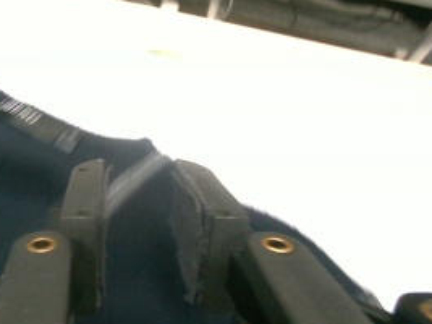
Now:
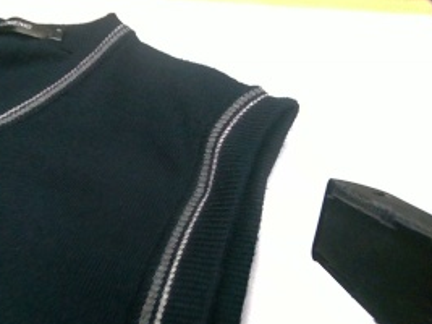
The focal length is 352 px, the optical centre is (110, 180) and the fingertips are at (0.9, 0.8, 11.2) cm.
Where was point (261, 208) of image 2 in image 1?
out of view
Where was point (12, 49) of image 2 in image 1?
[4, 151]
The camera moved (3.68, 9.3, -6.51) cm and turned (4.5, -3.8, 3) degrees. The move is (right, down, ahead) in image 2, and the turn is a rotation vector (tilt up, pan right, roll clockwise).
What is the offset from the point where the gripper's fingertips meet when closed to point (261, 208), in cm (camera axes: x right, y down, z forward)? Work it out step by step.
Match in image 1: out of view, so can't triangulate
Estimated depth ≈ 15.6 cm
Right of the camera = (x − centre x) × depth ÷ focal length = (261 − 110) × 15.6 ÷ 352 = 6.7 cm
Down from the camera = (y − centre y) × depth ÷ focal length = (208 − 180) × 15.6 ÷ 352 = 1.2 cm
From the fingertips = (right, down, depth) − fingertips = (6.7, 1.2, 15.6) − (0.9, 0.8, 11.2) = (5.8, 0.4, 4.4) cm
Would the fingertips close on that exact spot? no
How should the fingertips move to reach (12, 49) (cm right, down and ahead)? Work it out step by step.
Match in image 1: (4, 151)
Lens distortion: small
Without the rotation = (4, 151) rotated by (-4.5, 3.8, -3) degrees = (29, 184)
Disparity in y = 184 − 49 = 135 px
Pixels from centre = 184 − 180 = 4 px
Depth = (focal length × move down − pixels from centre × move ahead) ÷ disparity = (352 × 9.3 − 4 × (-6.51)) ÷ 135 = (3273.6 − (-26.04)) ÷ 135 = 3299.64 ÷ 135 = 24.4 cm
Right of the camera = (x − centre x) × depth ÷ focal length = (12 − 110) × 24.4 ÷ 352 = -6.8 cm
Down from the camera = (y − centre y) × depth ÷ focal length = (49 − 180) × 24.4 ÷ 352 = -9.1 cm
From the fingertips = (right, down, depth) − fingertips = (-6.8, -9.1, 24.4) − (0.9, 0.8, 11.2) = (-7.7, -9.9, 13.2) cm
Would the fingertips close on that exact spot? no
